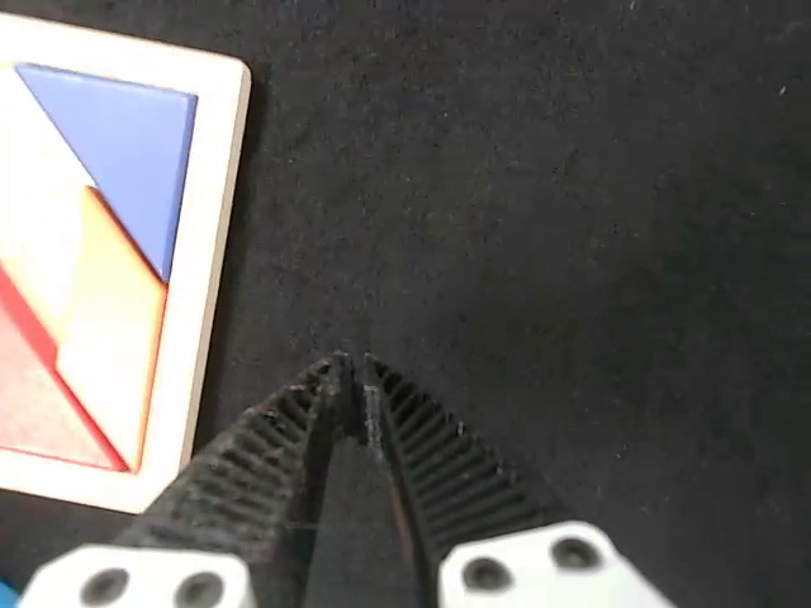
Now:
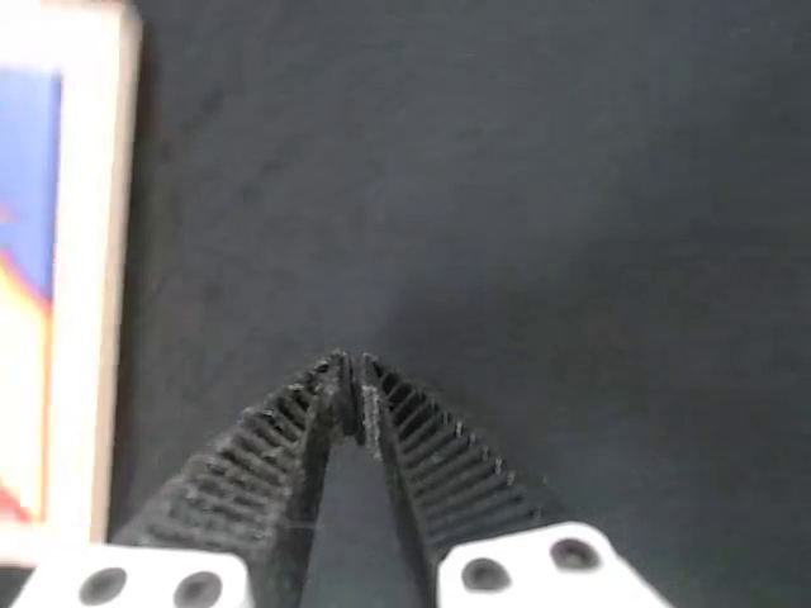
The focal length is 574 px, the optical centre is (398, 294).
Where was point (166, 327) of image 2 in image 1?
[252, 319]
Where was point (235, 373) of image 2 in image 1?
[304, 359]
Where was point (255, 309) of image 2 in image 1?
[324, 308]
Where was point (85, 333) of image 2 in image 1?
[190, 318]
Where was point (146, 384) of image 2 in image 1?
[231, 365]
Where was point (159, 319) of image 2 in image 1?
[246, 312]
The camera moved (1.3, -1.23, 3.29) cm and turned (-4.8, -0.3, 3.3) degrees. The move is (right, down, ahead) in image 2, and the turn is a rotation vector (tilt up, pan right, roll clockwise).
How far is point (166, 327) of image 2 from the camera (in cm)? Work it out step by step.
In image 1: (252, 319)
Lens distortion: small
Corrected for the turn = (252, 319) rotated by (4.8, 0.3, -3.3) degrees = (256, 279)
Parallax in x = 256 - 166 = 90 px
Pixels from centre = 256 - 398 = -142 px
Depth = (focal length * move right - pixels from centre * move ahead) / parallax = (574 * 1.3 - (-142) * 3.29) / 90 = (746.2 - (-467.18)) / 90 = 1213.38 / 90 = 13.5 cm
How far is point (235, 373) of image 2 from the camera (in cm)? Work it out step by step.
In image 1: (304, 359)
Lens distortion: small
Corrected for the turn = (304, 359) rotated by (4.8, 0.3, -3.3) degrees = (310, 316)
Parallax in x = 310 - 235 = 75 px
Pixels from centre = 310 - 398 = -88 px
Depth = (focal length * move right - pixels from centre * move ahead) / parallax = (574 * 1.3 - (-88) * 3.29) / 75 = (746.2 - (-289.52)) / 75 = 1035.72 / 75 = 13.8 cm
